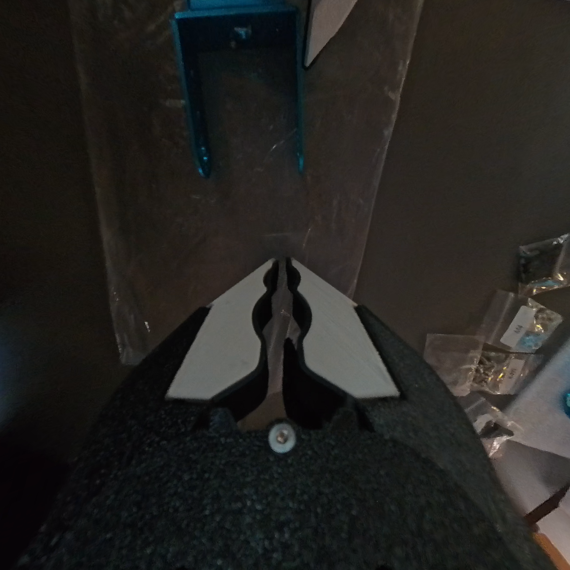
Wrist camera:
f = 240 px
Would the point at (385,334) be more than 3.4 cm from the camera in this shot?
yes
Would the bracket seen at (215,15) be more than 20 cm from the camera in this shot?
no
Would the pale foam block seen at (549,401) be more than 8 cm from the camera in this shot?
yes
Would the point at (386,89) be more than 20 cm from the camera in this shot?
no
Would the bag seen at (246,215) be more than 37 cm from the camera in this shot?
no
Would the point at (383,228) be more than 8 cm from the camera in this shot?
yes
